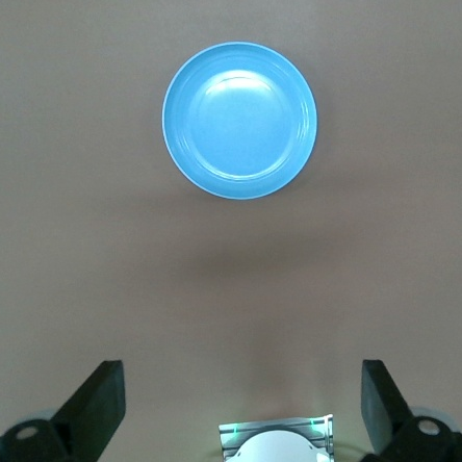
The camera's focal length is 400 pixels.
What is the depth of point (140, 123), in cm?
52.9
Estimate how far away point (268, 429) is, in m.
0.685
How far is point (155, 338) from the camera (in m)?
0.621
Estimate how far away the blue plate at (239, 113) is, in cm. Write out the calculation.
Real size ≈ 19.5 cm
Edge pixels: (239, 43), (239, 198)
Apparent size = 198 - 43 = 155 px
Depth = focal length * real size / apparent size = 400 * 19.5 / 155 = 50.3 cm
